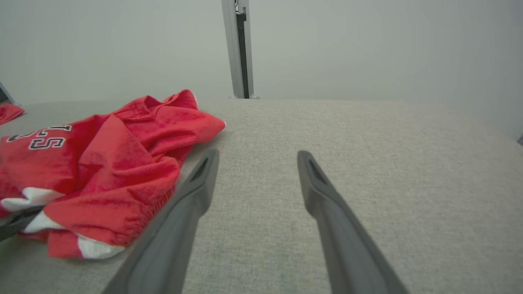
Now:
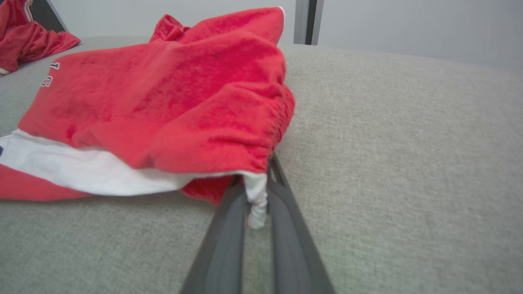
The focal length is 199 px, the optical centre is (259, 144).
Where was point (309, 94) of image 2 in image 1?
[224, 144]
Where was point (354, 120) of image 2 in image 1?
[254, 160]
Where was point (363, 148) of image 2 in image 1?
[257, 181]
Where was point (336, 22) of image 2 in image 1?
[265, 74]
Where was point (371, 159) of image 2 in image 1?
[261, 189]
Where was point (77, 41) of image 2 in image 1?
[20, 112]
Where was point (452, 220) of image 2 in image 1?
[310, 224]
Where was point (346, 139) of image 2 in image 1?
[245, 176]
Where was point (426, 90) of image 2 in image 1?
[312, 129]
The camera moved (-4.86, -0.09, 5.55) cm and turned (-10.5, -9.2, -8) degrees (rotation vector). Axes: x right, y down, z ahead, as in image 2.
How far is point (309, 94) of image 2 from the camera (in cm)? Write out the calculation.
In image 1: (224, 144)
Lens distortion: small
Corrected for the turn = (224, 144) rotated by (10.5, 9.2, 8) degrees = (259, 105)
Disparity in x = 259 - 309 = -50 px
Pixels from centre = 259 - 259 = 0 px
Depth = (focal length · move right - pixels from centre · move ahead) / disparity = (199 · (-4.86) - 0 · 5.55) / (-50) = (-967.14 - 0) / (-50) = -967.14 / (-50) = 19.3 cm
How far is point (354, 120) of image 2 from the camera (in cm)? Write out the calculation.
In image 1: (254, 160)
Lens distortion: small
Corrected for the turn = (254, 160) rotated by (10.5, 9.2, 8) degrees = (286, 125)
Disparity in x = 286 - 354 = -68 px
Pixels from centre = 286 - 259 = 27 px
Depth = (focal length · move right - pixels from centre · move ahead) / disparity = (199 · (-4.86) - 27 · 5.55) / (-68) = (-967.14 - 149.85) / (-68) = -1116.99 / (-68) = 16.4 cm
